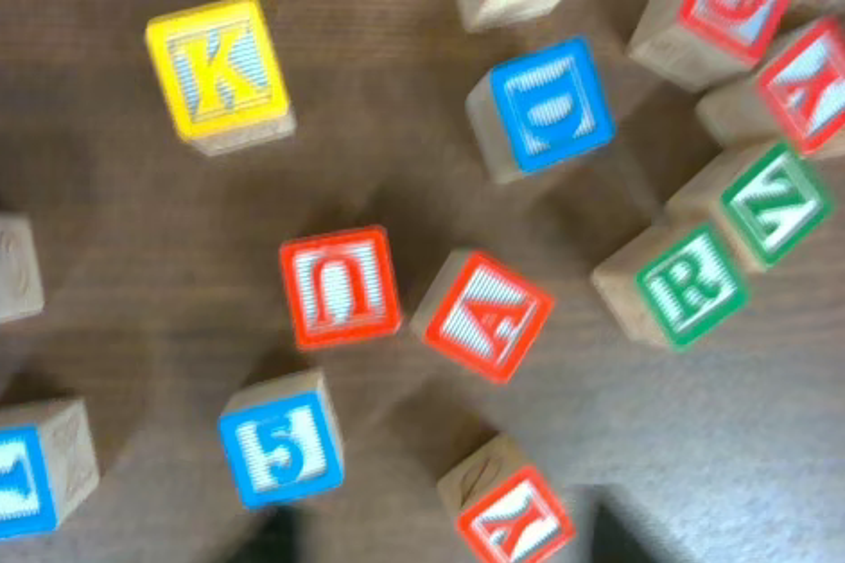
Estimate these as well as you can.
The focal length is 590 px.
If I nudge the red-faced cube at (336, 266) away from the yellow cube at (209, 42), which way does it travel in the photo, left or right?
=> Right
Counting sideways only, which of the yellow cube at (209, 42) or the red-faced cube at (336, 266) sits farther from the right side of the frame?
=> The yellow cube
